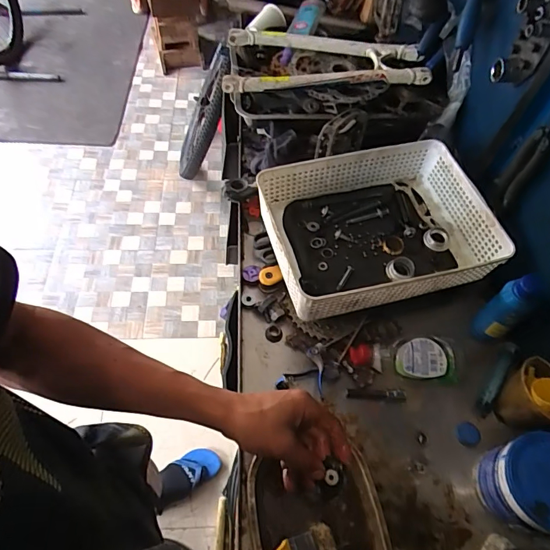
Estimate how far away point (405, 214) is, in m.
0.620
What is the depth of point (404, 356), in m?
0.594
